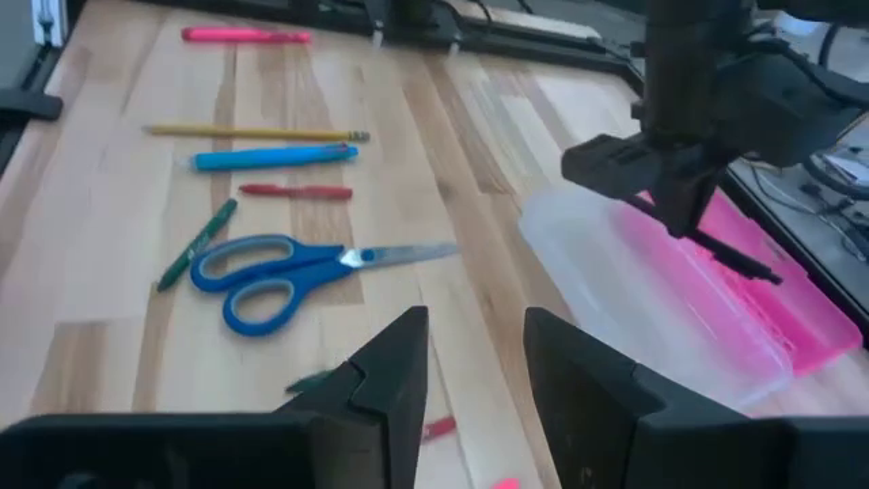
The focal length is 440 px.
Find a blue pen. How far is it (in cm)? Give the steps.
Pixel: (296, 155)
Opposite edges: (192, 163), (357, 152)
Size in pixels = sqrt((357 - 192)^2 + (163 - 152)^2) = 165 px
Actual size: about 13.5 cm
Depth = focal length * actual size / size in pixels = 440 * 13.5 / 165 = 36.0 cm
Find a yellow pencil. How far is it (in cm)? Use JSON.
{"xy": [167, 129], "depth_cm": 36.5}
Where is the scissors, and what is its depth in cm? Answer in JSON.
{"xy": [315, 265], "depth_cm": 31.0}
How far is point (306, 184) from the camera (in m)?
0.371
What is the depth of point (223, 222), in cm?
32.0
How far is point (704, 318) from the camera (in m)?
0.376
